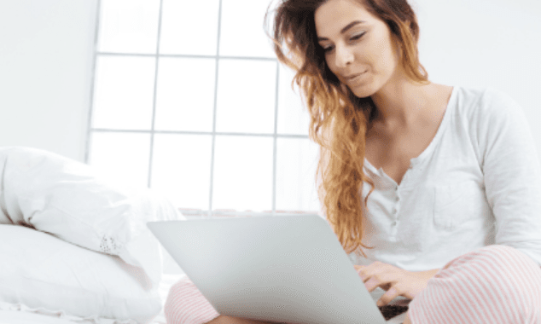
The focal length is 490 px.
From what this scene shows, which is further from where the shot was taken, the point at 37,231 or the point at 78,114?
the point at 78,114

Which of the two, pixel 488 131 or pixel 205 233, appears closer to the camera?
pixel 205 233

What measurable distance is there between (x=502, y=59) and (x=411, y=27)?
203 centimetres

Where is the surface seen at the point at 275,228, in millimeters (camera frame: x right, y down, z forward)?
(5, 73, 527)

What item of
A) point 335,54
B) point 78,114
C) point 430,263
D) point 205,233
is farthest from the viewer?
point 78,114

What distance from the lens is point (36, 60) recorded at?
271 cm

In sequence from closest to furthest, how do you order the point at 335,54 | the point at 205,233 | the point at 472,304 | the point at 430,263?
the point at 472,304, the point at 205,233, the point at 430,263, the point at 335,54

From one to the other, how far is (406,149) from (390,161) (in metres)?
0.05

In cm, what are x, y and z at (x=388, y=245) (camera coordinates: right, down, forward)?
(24, 17, 101)

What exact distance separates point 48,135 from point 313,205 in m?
1.55

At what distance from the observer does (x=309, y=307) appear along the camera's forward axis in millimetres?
612

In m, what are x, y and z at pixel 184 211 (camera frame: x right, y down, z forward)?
(-0.50, 0.29, 2.83)

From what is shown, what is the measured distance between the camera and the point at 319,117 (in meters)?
1.29

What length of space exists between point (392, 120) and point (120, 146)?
214 centimetres

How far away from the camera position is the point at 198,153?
9.65ft

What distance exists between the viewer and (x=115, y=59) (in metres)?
2.98

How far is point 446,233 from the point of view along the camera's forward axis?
97 centimetres

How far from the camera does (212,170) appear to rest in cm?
292

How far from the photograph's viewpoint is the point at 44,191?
0.97 meters

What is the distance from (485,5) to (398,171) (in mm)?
2311

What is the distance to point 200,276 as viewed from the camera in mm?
720

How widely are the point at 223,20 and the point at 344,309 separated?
8.92ft

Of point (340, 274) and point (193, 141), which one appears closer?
point (340, 274)
